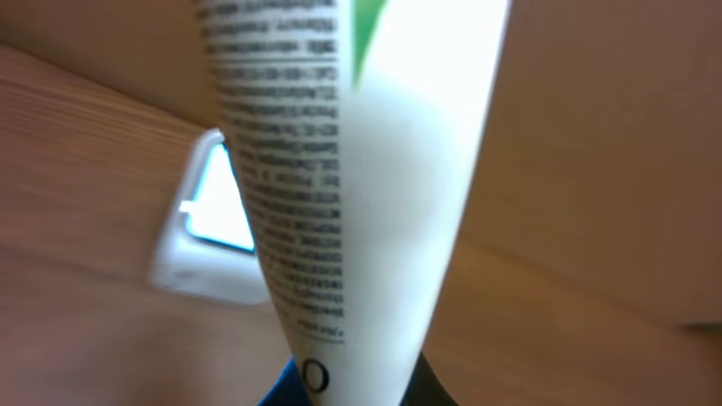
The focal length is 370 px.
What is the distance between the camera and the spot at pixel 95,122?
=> 331 mm
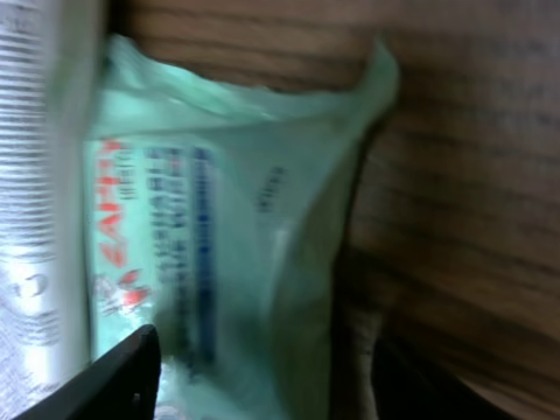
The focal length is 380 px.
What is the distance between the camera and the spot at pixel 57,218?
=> 89 mm
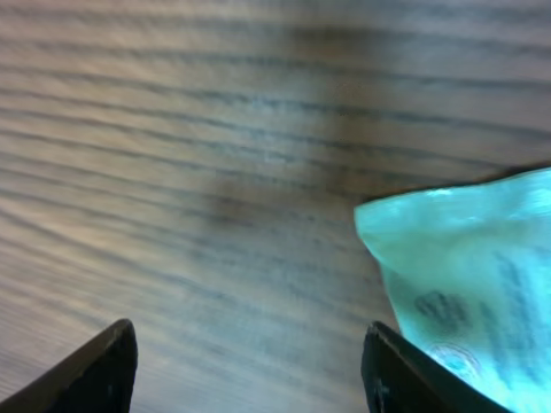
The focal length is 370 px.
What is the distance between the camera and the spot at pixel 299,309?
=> 123 mm
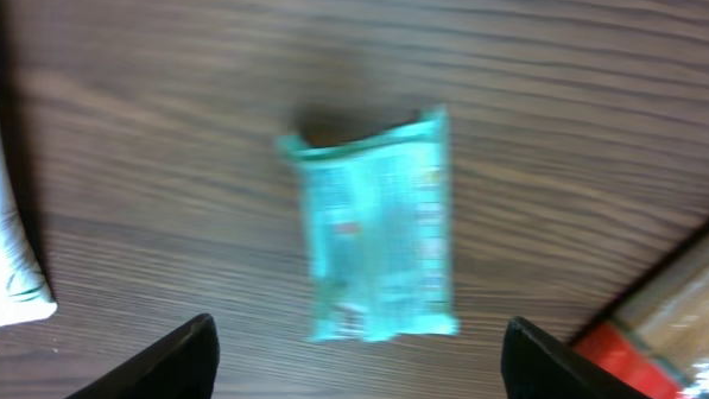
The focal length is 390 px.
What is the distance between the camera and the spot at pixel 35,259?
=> 207 mm
